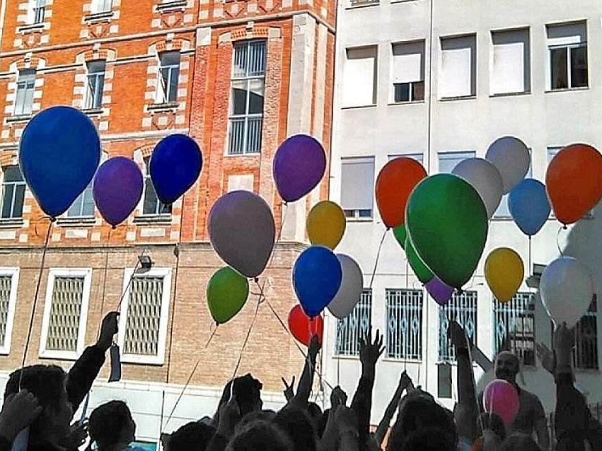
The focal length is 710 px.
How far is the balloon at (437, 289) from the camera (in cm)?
698.4
